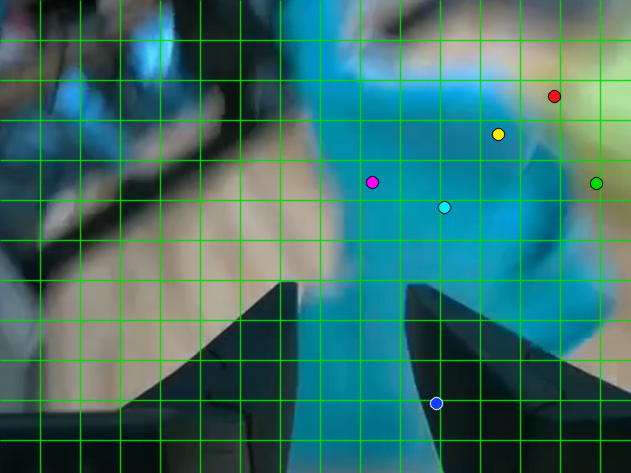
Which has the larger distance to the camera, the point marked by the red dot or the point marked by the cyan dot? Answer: point marked by the red dot
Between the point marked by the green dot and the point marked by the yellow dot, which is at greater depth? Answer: point marked by the green dot
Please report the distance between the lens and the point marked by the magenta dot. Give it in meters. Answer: 0.188
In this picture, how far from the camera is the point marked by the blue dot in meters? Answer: 0.090
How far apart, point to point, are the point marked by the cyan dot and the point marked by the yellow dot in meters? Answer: 0.035
